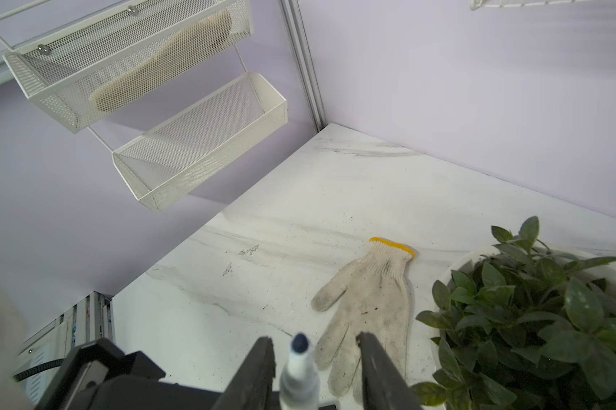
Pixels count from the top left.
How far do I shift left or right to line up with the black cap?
0.3 cm left
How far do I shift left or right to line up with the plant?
11.7 cm right
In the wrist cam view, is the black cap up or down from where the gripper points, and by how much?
2.3 cm up
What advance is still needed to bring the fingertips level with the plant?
1.3 cm
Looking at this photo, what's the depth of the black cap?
7.0 cm
